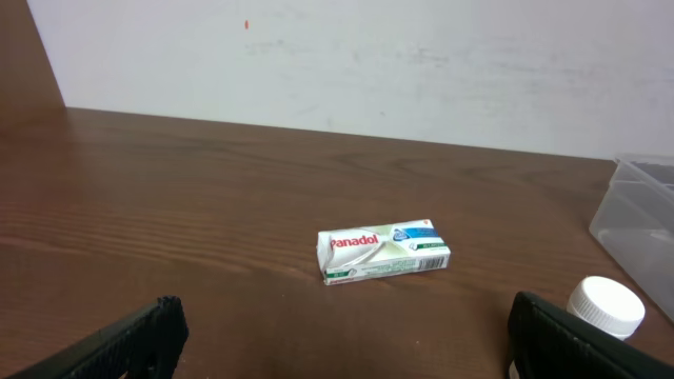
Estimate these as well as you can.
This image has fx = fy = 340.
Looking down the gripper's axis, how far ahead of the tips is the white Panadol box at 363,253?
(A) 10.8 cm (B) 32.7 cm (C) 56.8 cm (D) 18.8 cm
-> (D) 18.8 cm
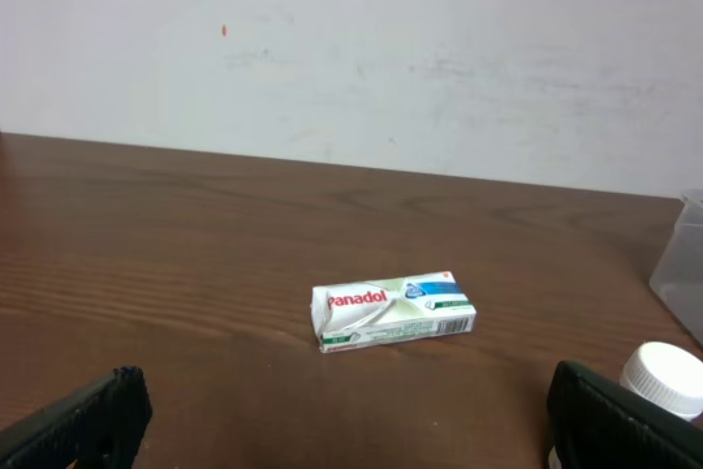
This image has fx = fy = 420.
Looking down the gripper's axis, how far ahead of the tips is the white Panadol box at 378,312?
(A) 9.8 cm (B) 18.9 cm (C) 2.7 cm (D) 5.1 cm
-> (B) 18.9 cm
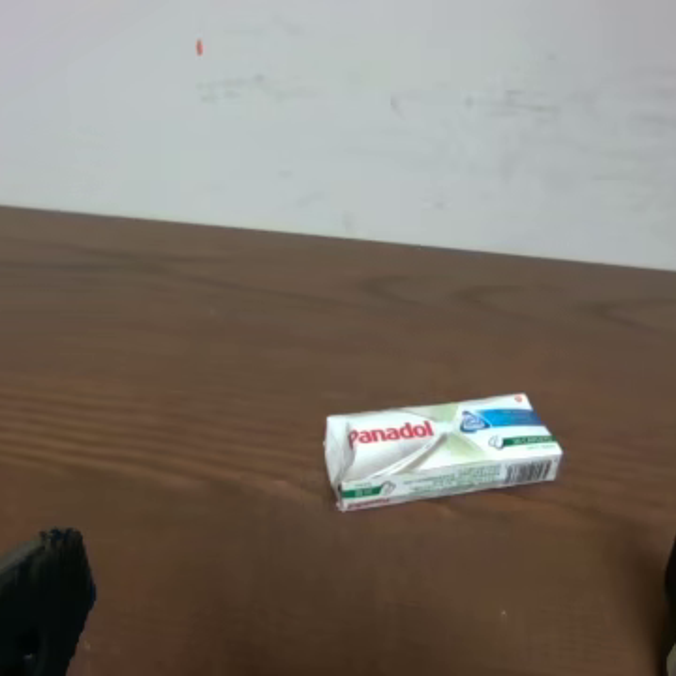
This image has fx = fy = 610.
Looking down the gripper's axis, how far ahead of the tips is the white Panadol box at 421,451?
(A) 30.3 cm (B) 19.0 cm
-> (B) 19.0 cm
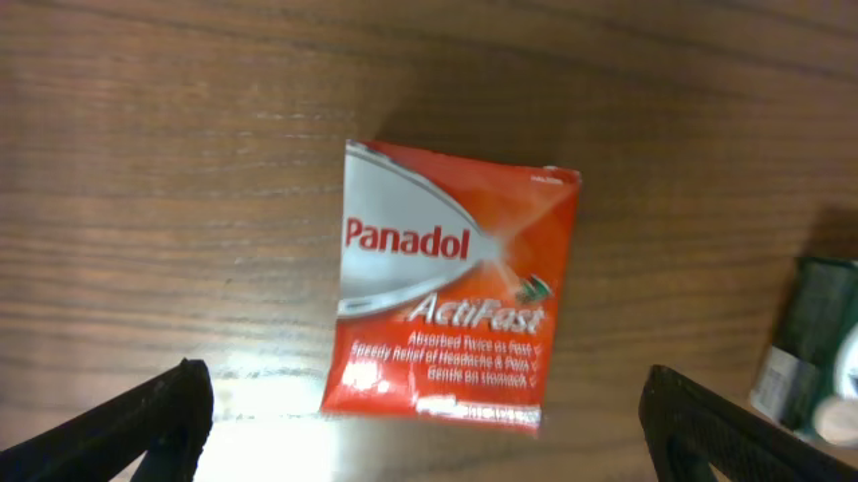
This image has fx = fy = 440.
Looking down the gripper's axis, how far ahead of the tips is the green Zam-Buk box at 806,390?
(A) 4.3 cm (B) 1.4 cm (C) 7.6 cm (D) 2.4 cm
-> (A) 4.3 cm
